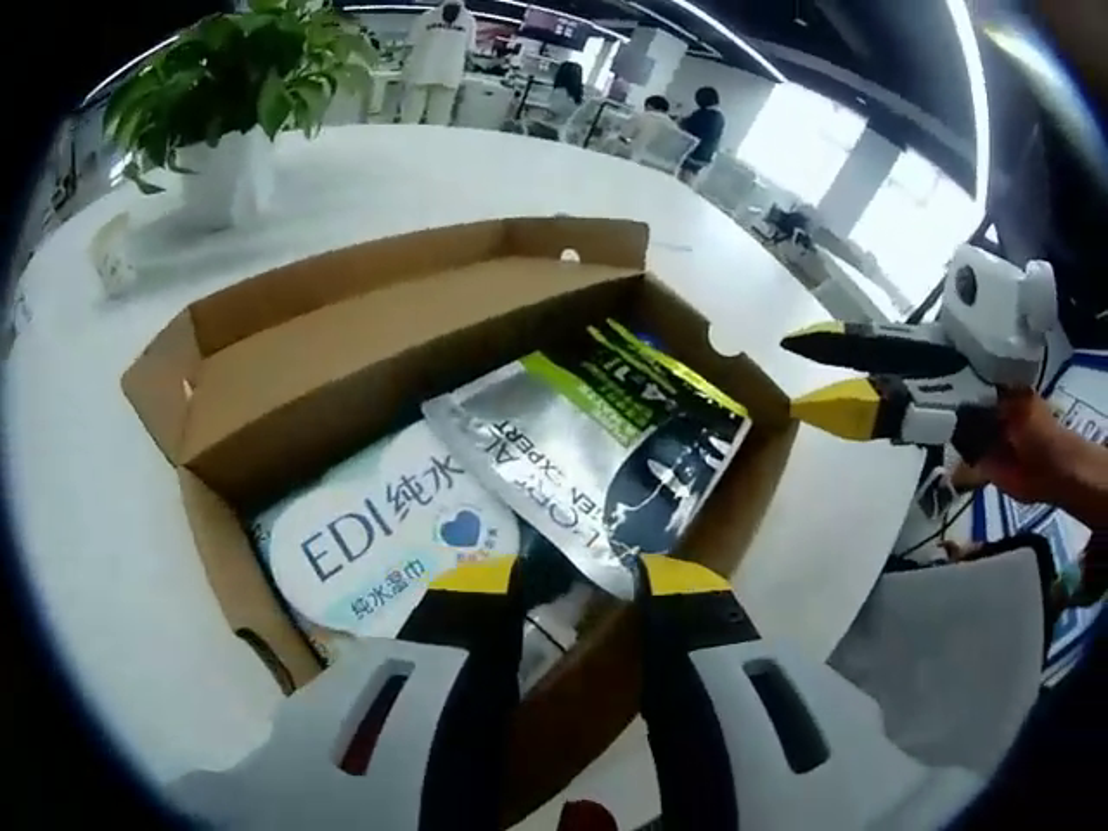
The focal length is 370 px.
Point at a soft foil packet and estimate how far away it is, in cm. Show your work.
Position in the image: (594, 433)
Opposite edges: (513, 362), (693, 517)
Span in pixels = sqrt((693 - 513)^2 + (517 - 362)^2) = 238 px
True span: about 11.8 cm
Depth = focal length * true span / span in pixels = 370 * 11.8 / 238 = 18.3 cm
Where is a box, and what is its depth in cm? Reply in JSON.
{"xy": [298, 364], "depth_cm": 13.2}
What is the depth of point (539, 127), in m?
2.285
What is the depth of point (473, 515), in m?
0.133
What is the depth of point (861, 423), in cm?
13.5
